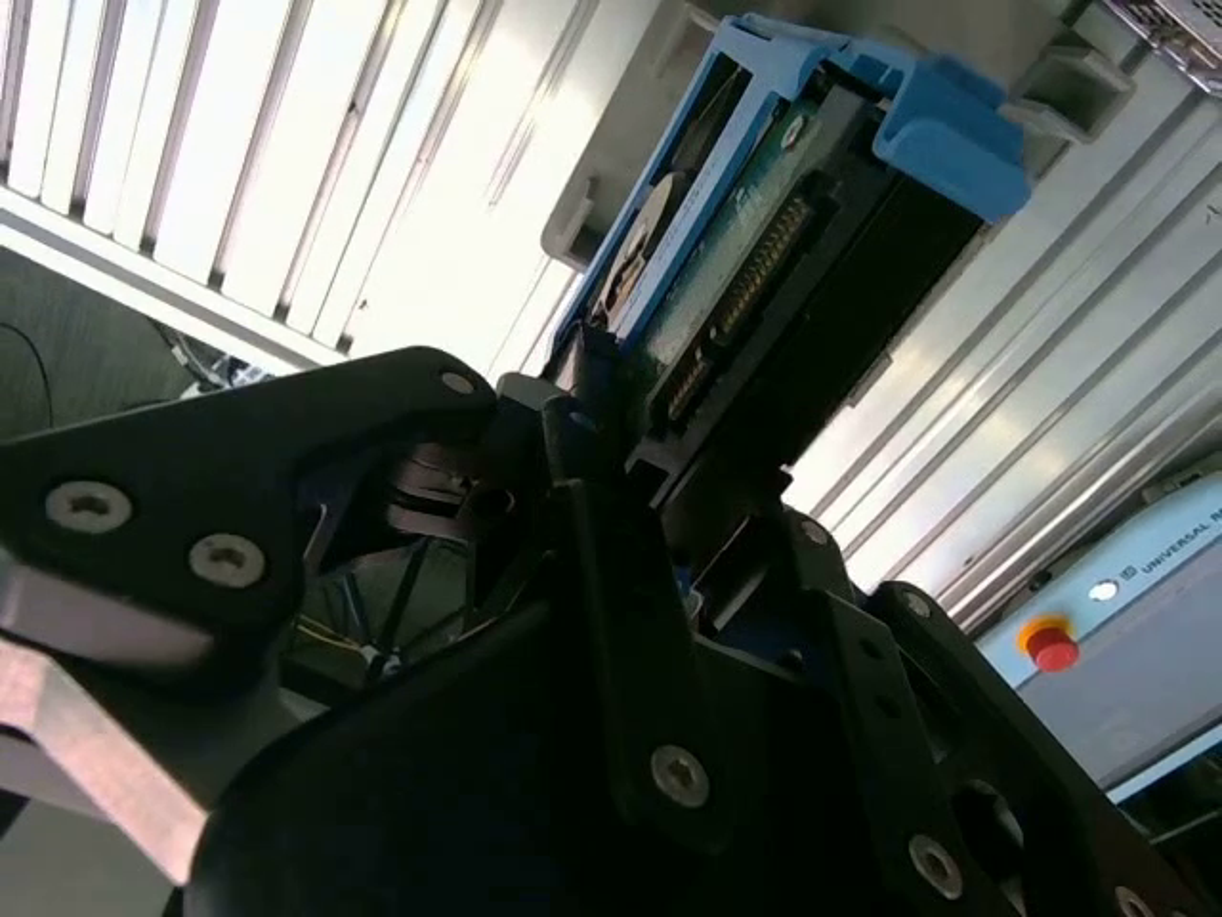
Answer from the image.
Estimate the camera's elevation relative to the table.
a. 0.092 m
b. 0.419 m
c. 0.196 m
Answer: b
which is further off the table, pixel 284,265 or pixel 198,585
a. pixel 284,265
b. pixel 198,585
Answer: b
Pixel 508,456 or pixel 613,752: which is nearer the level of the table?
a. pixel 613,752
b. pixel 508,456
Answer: b
